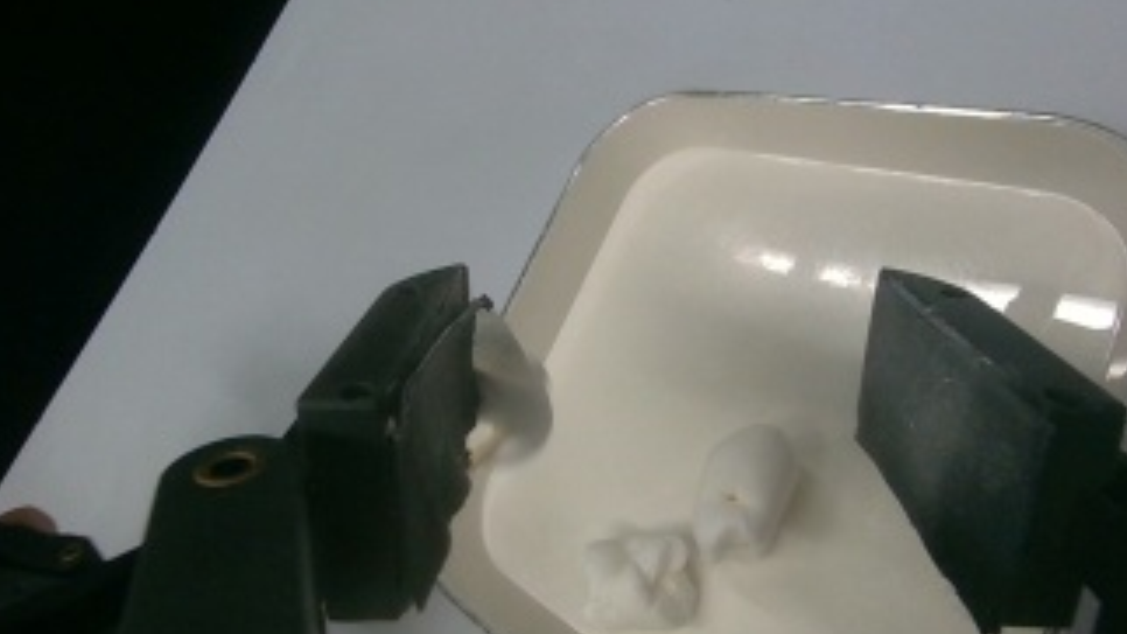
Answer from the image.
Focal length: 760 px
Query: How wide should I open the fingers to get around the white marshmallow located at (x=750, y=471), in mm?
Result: 19 mm
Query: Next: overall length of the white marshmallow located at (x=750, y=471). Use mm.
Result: 31 mm
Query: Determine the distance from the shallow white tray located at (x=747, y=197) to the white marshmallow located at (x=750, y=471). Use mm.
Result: 84 mm
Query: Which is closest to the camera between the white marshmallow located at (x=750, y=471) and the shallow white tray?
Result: The white marshmallow
